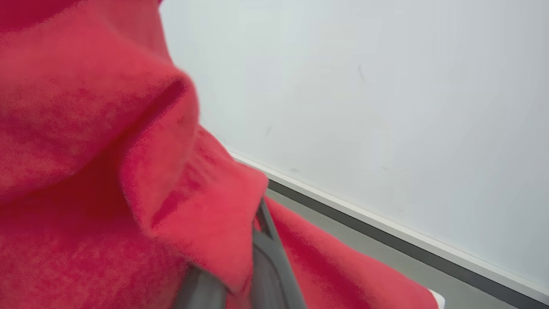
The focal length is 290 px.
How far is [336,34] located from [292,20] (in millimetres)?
97

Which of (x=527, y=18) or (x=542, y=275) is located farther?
(x=542, y=275)

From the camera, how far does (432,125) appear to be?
50.1 centimetres

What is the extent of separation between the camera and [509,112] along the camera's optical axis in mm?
426

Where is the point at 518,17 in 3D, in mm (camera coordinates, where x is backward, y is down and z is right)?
(-372, -166, 296)

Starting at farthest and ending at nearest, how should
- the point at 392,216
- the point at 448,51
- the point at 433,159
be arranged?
the point at 392,216 → the point at 433,159 → the point at 448,51

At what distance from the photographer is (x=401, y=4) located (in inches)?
17.42

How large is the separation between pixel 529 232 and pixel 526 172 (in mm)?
118

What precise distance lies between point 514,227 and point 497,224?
0.080 feet

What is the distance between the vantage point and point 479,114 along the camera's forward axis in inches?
17.77

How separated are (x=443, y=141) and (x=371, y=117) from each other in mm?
126

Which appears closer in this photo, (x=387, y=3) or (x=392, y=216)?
(x=387, y=3)

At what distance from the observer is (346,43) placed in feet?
1.71

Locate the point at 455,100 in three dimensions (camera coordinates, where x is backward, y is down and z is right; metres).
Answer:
(-0.462, -0.081, 0.274)

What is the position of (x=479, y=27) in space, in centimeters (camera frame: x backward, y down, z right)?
(-40.0, -16.6, 26.7)

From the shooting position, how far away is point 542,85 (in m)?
0.39

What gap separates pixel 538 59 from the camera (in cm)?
37.9

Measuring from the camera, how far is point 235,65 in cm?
66.1

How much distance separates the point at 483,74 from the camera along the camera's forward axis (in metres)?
0.42

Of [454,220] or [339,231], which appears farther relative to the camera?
[339,231]

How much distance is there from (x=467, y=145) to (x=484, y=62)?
133 millimetres

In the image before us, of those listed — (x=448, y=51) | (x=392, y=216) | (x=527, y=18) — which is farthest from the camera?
(x=392, y=216)

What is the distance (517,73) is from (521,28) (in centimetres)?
5.7
